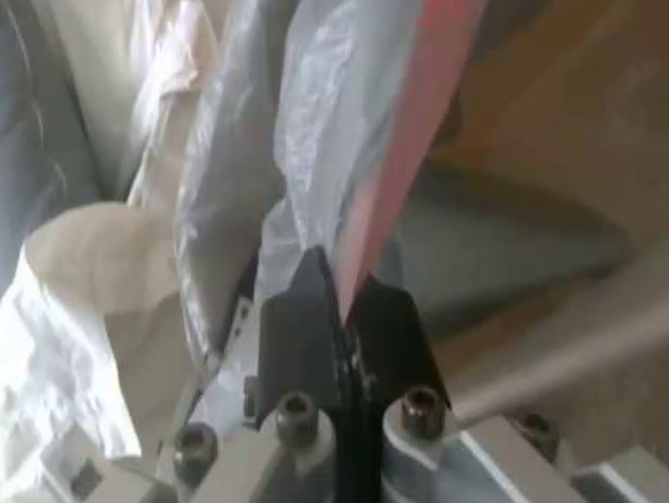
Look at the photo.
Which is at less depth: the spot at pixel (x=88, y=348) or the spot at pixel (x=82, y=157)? spot at pixel (x=88, y=348)
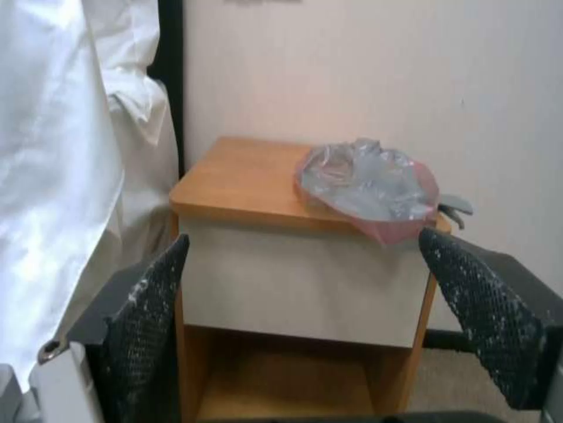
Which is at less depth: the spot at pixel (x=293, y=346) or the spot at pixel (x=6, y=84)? spot at pixel (x=6, y=84)
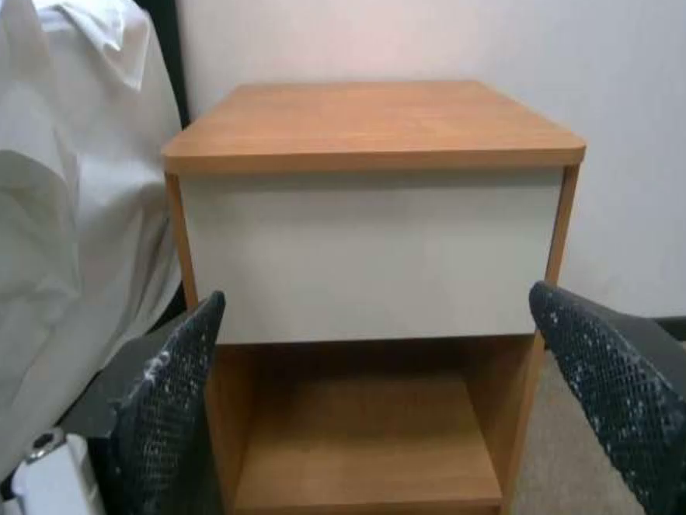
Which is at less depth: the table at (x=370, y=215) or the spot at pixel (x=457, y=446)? table at (x=370, y=215)
